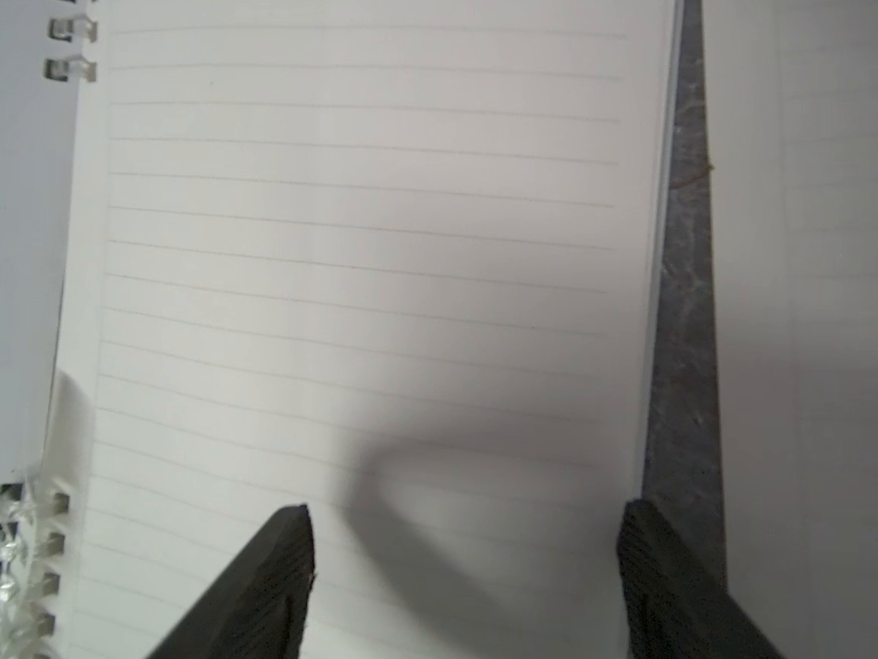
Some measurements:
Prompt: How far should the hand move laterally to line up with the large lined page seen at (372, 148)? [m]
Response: Roughly 0.022 m to the left for the large lined page seen at (372, 148).

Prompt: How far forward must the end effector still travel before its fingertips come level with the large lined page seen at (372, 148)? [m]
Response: The large lined page seen at (372, 148) is 0.052 m ahead.

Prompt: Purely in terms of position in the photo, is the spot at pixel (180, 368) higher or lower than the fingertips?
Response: The spot at pixel (180, 368) is higher in the photo.

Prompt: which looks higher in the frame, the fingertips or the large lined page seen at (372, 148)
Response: The large lined page seen at (372, 148) is higher in the frame.

